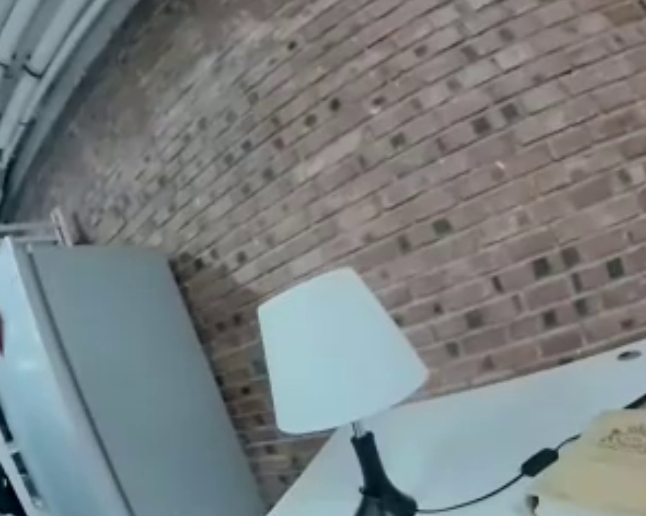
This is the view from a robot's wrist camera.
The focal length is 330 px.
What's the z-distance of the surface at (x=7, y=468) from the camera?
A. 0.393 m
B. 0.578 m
B.
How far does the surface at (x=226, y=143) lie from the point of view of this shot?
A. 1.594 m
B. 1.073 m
B.
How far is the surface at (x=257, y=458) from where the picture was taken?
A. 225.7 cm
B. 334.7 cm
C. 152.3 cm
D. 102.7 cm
D.
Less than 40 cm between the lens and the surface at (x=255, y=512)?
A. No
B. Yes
A.
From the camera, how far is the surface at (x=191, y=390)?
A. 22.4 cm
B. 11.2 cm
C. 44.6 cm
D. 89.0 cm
D.
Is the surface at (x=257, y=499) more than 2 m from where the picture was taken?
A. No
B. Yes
A.
